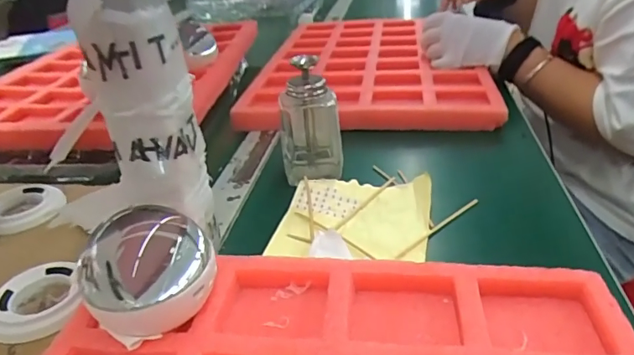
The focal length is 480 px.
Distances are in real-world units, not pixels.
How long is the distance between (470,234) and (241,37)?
58.0 centimetres

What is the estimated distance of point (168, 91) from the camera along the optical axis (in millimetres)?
303

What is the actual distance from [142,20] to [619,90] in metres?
0.53

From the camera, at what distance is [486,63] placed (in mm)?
678

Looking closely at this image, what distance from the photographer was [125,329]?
27.9cm

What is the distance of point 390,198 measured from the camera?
0.44 m

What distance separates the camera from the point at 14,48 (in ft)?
3.44

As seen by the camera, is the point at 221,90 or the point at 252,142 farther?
the point at 221,90

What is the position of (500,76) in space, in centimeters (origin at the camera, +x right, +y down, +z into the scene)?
(26.4, -14.5, 68.4)

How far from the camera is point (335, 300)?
0.29 metres

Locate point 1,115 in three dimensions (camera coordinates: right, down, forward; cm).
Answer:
(-39.2, -7.6, 60.4)

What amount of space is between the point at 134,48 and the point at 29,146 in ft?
1.21

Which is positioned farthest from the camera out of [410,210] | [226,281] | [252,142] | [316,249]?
[252,142]

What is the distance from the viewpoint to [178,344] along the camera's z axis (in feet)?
0.90

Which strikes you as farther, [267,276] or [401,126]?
[401,126]

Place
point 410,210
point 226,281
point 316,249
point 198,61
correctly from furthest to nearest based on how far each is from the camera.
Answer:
point 198,61 > point 410,210 > point 316,249 > point 226,281

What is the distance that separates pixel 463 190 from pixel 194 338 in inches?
15.34

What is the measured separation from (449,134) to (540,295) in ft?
0.95

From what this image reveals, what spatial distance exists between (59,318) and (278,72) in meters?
0.51

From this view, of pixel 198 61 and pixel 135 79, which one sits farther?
pixel 198 61

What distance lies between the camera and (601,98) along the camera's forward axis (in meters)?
0.59

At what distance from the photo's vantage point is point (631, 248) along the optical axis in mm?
691

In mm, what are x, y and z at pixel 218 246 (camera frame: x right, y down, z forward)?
(-81, 57, 393)
